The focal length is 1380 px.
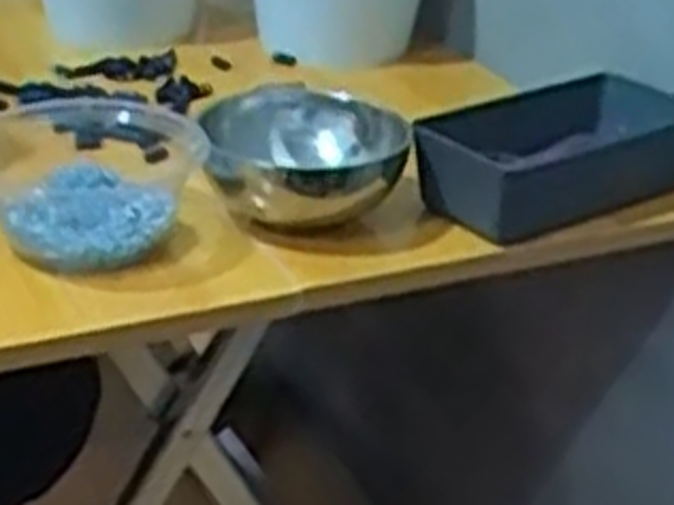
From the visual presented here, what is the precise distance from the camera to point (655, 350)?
98.7 centimetres

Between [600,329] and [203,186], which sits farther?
[600,329]

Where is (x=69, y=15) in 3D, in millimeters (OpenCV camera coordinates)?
(-211, -187, 1079)

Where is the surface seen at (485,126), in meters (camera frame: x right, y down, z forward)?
(0.093, -0.080, 0.884)

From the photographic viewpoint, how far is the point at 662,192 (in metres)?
0.87

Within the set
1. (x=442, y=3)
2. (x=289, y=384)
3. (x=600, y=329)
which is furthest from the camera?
(x=289, y=384)

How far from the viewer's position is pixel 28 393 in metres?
0.83

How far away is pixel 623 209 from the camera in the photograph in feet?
2.83

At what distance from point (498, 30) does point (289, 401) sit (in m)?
0.60

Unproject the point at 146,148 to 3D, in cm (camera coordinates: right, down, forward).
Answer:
(-12.5, -6.8, 89.8)

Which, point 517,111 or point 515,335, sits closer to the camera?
point 517,111

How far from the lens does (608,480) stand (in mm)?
1072

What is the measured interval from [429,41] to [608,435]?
0.34 metres

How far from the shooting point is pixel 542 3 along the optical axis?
1.03m

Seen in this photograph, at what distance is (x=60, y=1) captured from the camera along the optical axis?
106.8 centimetres

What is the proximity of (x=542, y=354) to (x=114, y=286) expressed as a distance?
40.7cm

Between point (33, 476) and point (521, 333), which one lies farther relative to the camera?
point (521, 333)

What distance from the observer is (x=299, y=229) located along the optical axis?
80.8 centimetres

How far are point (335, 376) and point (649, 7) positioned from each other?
0.67 meters

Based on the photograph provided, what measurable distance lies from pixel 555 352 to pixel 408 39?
0.28 m

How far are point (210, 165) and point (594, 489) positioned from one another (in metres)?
0.47

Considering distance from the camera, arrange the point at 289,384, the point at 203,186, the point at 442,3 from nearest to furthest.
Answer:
1. the point at 203,186
2. the point at 442,3
3. the point at 289,384

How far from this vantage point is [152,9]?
3.627ft
